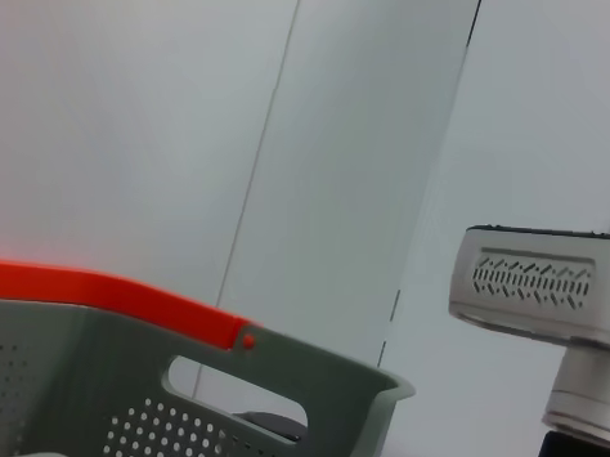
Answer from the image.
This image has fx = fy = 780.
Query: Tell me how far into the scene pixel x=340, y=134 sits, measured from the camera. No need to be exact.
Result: roughly 84 centimeters
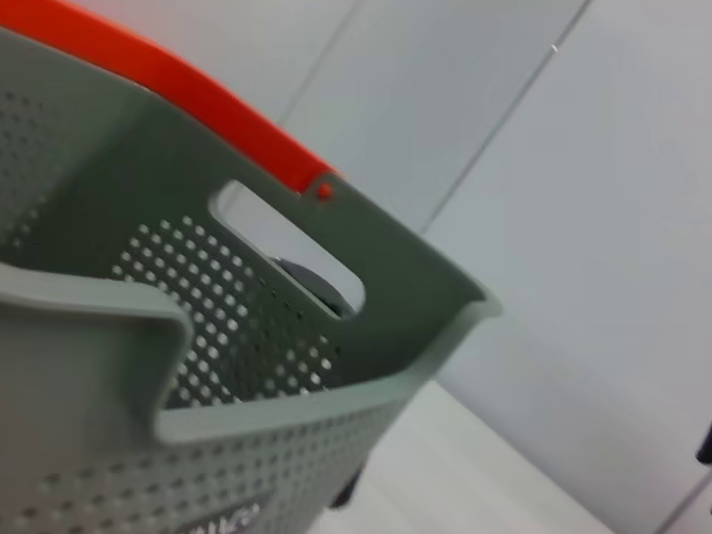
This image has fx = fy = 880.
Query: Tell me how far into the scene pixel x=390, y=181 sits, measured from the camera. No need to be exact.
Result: roughly 87 centimeters
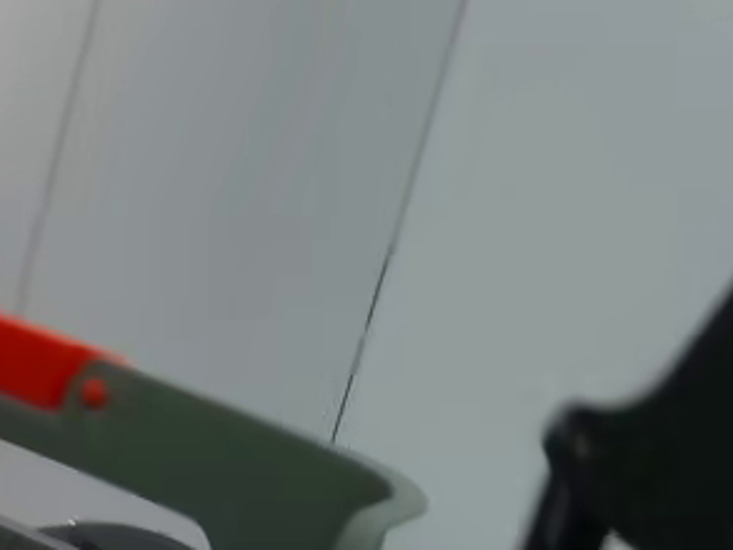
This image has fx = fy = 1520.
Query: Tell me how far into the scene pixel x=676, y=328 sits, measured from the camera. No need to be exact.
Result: roughly 91 centimeters
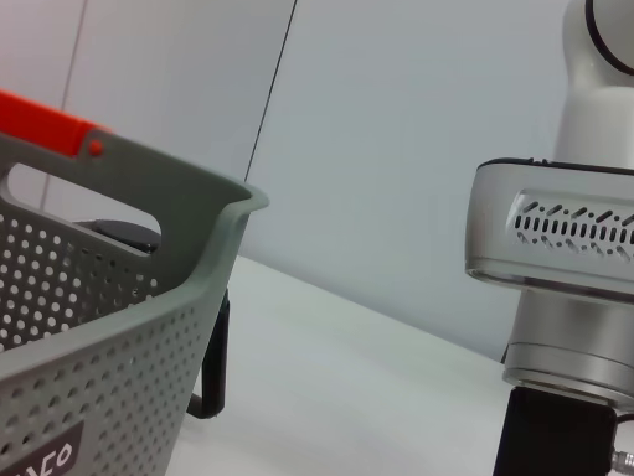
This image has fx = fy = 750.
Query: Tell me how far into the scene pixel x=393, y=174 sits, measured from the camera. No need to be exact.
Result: roughly 91 centimeters
